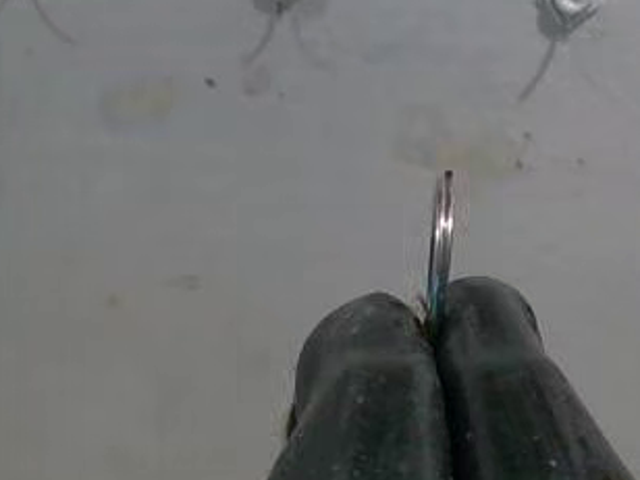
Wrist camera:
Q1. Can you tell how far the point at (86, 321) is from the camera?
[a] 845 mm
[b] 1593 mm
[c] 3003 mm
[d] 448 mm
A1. a

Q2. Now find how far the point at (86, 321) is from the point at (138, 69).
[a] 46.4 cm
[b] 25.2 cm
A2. b

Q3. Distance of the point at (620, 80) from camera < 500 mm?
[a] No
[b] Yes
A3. a

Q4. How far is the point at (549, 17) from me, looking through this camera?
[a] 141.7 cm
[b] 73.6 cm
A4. b

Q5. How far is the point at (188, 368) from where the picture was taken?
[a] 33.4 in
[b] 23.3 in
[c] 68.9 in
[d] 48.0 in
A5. a

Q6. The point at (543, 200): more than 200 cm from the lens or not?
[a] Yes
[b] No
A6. b

